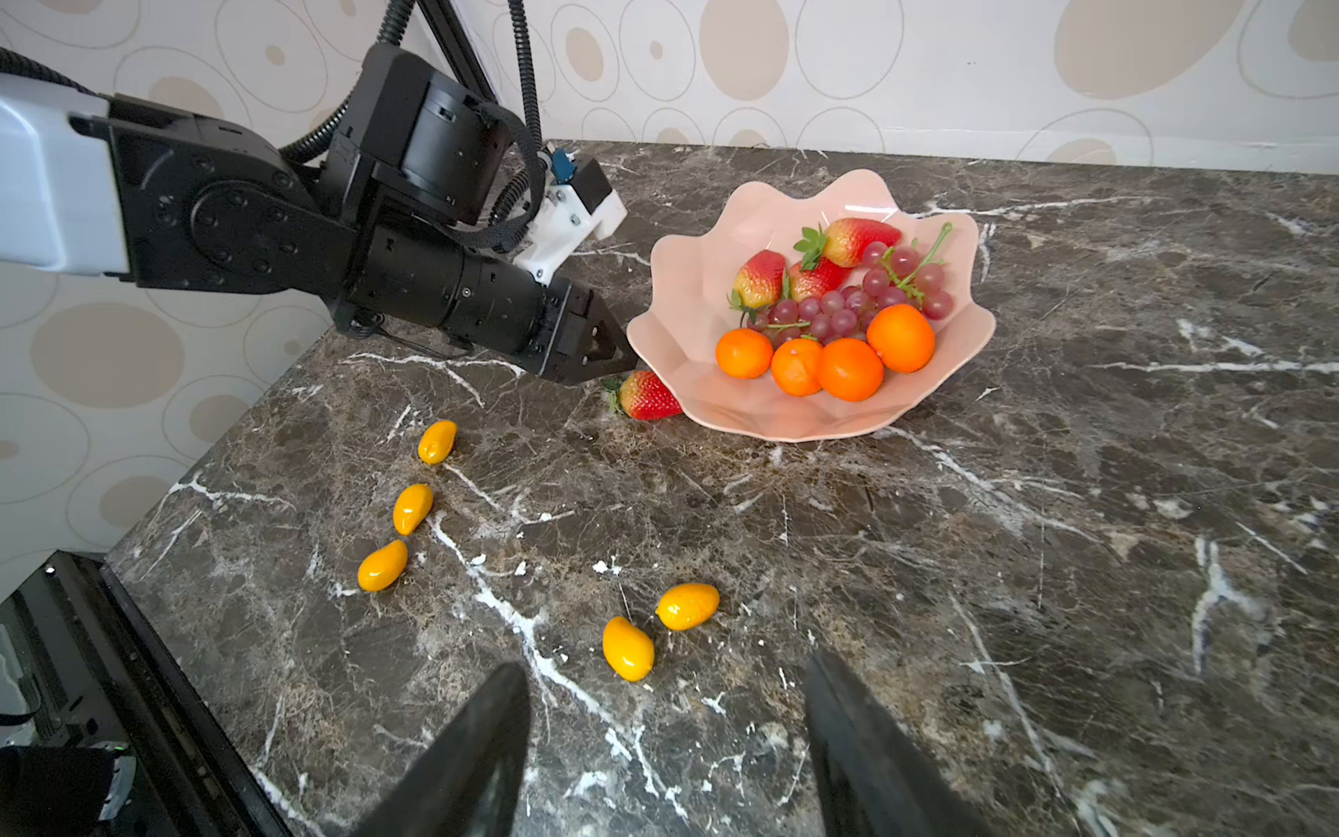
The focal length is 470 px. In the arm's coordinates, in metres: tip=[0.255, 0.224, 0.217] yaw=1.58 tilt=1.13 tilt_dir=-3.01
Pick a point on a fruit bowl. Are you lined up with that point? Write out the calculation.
Fruit bowl: at (685, 321)
Spot straight below the gripper: (762, 747)
Error right in the image ≈ -0.025 m
Error up in the image ≈ 0.279 m
Image right, in the arm's axes = (cos(yaw), sin(yaw)) = (cos(1.58), sin(1.58)) = (-0.009, 1.000)
Image up, in the arm's axes = (-sin(yaw), cos(yaw)) = (-1.000, -0.009)
Move = error right × image right + error up × image up = -0.025 × (-0.009, 1.000) + 0.279 × (-1.000, -0.009) = (-0.279, -0.028) m
New position = tip + move = (0.255, 0.224) + (-0.279, -0.028) = (-0.024, 0.196) m
Distance to move = √((-0.279)² + (-0.028)²) = 0.280 m
Lined up (within 0.02 m)? 0.280 ≥ 0.02, so no
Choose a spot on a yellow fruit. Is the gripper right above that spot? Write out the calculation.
Yellow fruit: at (630, 649)
Spot straight below the gripper: (762, 747)
Error right in the image ≈ -0.071 m
Error up in the image ≈ 0.047 m
Image right, in the arm's axes = (cos(yaw), sin(yaw)) = (cos(1.58), sin(1.58)) = (-0.009, 1.000)
Image up, in the arm's axes = (-sin(yaw), cos(yaw)) = (-1.000, -0.009)
Move = error right × image right + error up × image up = -0.071 × (-0.009, 1.000) + 0.047 × (-1.000, -0.009) = (-0.046, -0.071) m
New position = tip + move = (0.255, 0.224) + (-0.046, -0.071) = (0.209, 0.153) m
Distance to move = √((-0.046)² + (-0.071)²) = 0.085 m
Lined up (within 0.02 m)? 0.085 ≥ 0.02, so no
